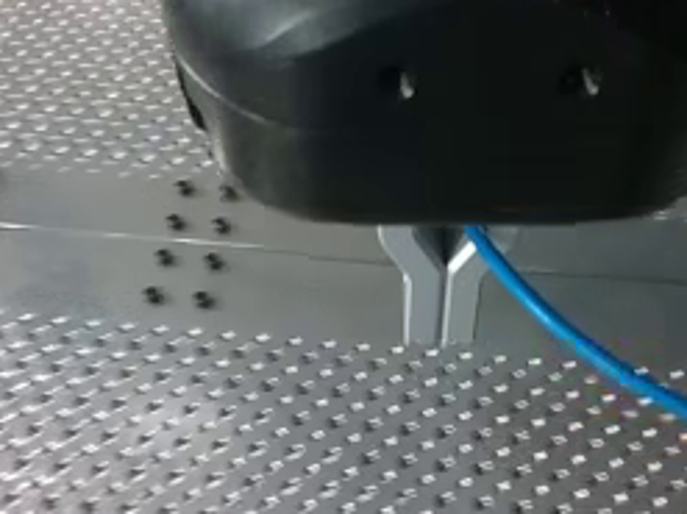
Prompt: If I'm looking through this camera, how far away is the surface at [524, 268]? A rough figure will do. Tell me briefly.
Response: Its depth is about 21 inches.

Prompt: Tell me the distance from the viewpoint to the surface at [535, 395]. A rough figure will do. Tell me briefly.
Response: Roughly 19 inches from the viewpoint.

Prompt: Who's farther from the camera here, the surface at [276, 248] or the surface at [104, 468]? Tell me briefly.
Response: It's the surface at [276, 248].

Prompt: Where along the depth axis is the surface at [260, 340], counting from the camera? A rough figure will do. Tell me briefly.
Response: Around 20 inches.

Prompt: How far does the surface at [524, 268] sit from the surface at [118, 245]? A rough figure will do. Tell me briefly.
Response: Estimated: 10 inches.

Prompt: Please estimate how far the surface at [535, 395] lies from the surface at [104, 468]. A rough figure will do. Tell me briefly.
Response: I'd say 9 inches.

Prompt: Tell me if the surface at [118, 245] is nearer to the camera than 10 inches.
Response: No

